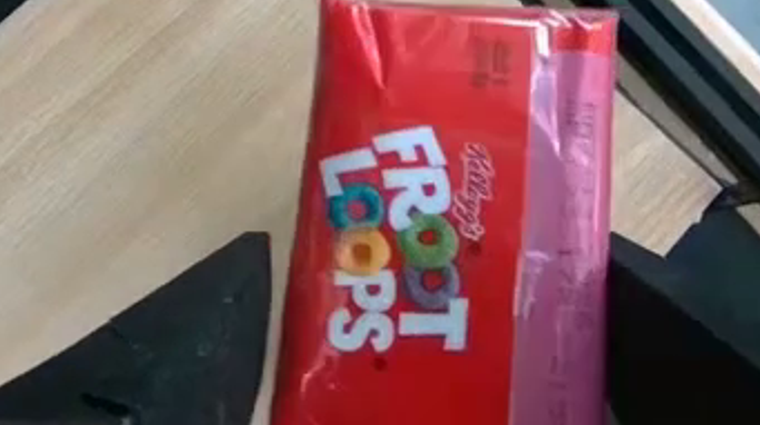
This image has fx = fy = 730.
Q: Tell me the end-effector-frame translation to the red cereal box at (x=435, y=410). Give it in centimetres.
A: 0.3 centimetres to the left, 0.8 centimetres down, 2.0 centimetres back
